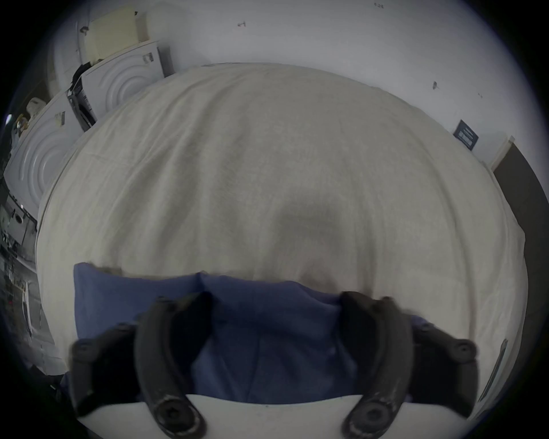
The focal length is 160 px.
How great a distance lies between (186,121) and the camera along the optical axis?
0.627 feet

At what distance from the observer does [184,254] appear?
0.10 metres

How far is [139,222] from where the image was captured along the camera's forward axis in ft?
0.38

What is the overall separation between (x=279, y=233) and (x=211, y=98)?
29.4 centimetres

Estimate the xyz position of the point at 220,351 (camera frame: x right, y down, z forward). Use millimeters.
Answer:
(-27, 66, 61)

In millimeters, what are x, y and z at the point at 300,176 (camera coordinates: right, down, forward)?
(23, -38, 139)

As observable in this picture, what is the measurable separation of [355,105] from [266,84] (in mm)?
200

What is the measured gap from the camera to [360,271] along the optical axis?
102 millimetres

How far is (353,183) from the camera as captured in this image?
0.453 ft

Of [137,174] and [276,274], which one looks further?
[137,174]

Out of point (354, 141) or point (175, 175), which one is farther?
point (354, 141)

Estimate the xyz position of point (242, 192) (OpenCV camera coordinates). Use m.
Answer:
(-0.026, -0.022, 0.129)

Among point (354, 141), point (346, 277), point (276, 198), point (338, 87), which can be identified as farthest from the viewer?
point (338, 87)

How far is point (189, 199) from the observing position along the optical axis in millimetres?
125

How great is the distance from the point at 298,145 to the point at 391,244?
132mm

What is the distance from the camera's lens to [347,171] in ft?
0.47

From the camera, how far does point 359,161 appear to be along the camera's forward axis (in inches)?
6.10

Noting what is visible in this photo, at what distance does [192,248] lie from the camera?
0.11m

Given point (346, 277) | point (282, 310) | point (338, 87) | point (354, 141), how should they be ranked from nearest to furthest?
1. point (282, 310)
2. point (346, 277)
3. point (354, 141)
4. point (338, 87)

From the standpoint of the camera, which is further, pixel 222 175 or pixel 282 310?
pixel 222 175

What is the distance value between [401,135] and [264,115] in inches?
9.39

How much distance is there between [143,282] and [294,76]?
0.54 m

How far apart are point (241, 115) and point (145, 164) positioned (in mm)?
142
